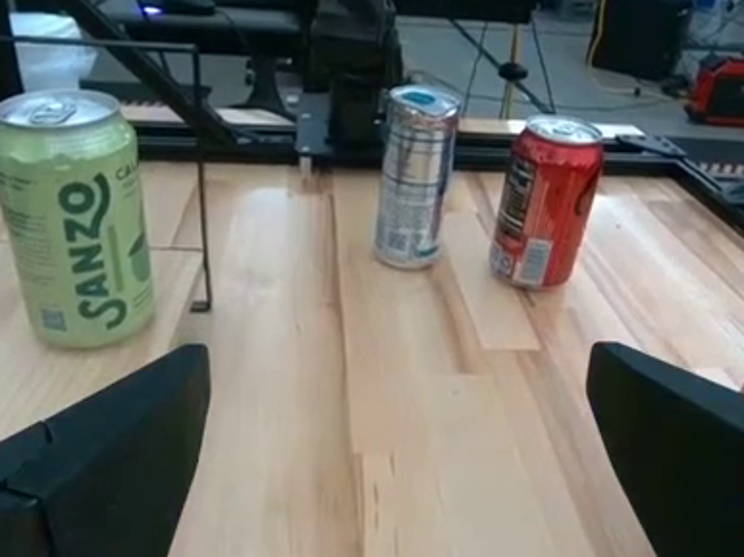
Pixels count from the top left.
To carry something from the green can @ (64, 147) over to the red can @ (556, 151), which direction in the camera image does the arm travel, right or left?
right
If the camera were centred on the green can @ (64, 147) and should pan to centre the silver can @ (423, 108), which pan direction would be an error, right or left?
left
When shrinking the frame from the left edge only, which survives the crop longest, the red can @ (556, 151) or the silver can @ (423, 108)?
the red can
